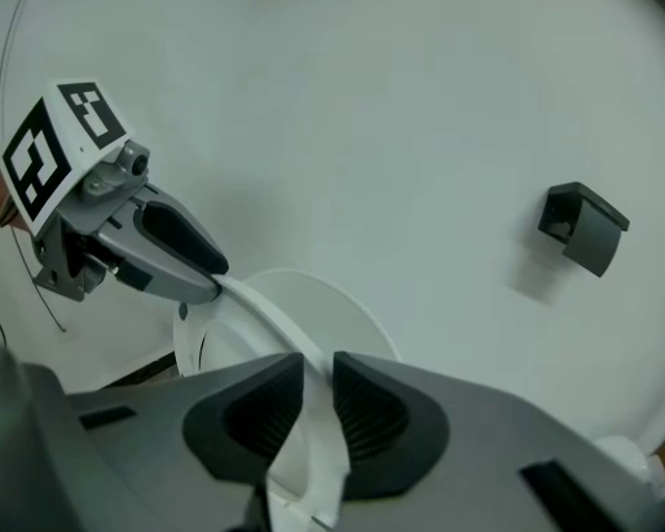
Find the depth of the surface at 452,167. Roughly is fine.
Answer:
36 centimeters.
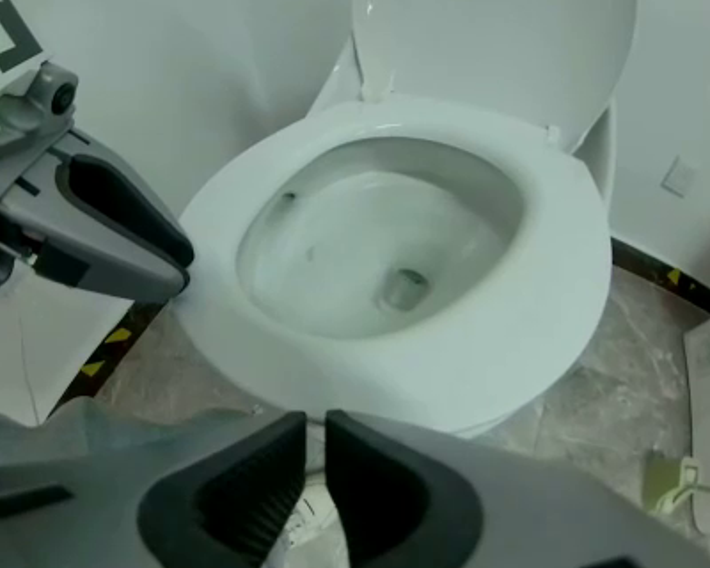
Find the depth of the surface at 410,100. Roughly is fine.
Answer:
35 centimeters.
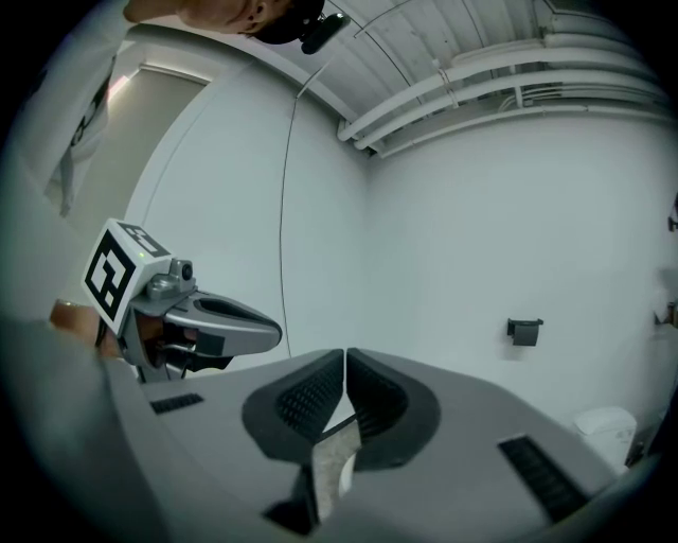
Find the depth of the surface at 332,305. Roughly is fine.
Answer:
107 centimeters.
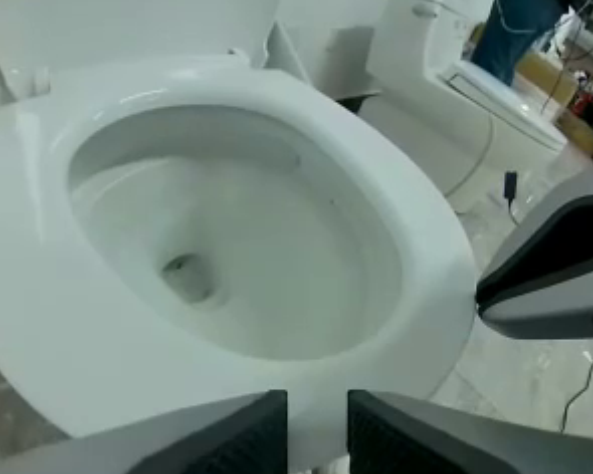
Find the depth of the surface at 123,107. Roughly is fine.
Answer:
26 centimeters.
